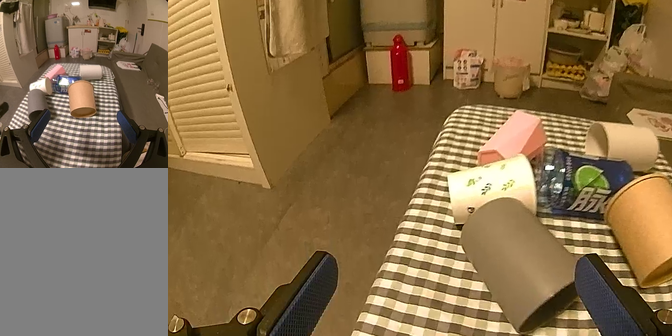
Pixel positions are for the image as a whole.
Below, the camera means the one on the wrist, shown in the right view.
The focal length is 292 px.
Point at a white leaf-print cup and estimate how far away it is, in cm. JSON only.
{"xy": [492, 186], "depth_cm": 27.4}
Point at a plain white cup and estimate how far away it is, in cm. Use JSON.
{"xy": [622, 144], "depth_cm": 34.5}
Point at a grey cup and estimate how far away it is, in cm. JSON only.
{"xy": [518, 265], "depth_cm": 19.8}
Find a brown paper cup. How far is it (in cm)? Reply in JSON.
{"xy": [650, 227], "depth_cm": 22.0}
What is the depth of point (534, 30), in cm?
175.8
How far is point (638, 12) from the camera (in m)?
1.617
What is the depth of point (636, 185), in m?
0.247
